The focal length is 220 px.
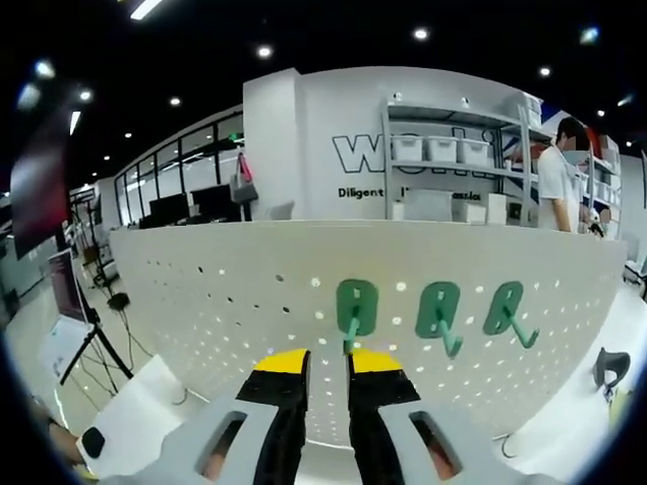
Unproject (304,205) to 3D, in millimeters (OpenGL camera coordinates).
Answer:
(-220, 428, -2484)

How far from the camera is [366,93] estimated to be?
2.05 meters

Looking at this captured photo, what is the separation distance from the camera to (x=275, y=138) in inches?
87.11

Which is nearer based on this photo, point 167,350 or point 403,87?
point 167,350

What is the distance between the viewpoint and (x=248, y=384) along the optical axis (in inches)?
2.52

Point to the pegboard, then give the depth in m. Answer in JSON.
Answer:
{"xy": [202, 303], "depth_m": 0.175}

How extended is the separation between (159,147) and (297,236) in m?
5.53

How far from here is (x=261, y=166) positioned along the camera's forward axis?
2.34 meters

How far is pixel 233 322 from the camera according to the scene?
17.0 cm

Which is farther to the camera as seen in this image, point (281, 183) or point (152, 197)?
point (152, 197)

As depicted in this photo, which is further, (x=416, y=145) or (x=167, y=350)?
(x=416, y=145)

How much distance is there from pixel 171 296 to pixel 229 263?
0.394ft

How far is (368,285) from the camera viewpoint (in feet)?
0.40

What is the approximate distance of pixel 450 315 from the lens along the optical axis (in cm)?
11.5

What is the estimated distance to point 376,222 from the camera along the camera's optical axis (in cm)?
11.0

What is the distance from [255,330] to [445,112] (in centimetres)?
225.8

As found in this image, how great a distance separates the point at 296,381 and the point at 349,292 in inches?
2.69

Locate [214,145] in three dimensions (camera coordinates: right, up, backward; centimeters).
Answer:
(-193.8, 172.3, -318.1)
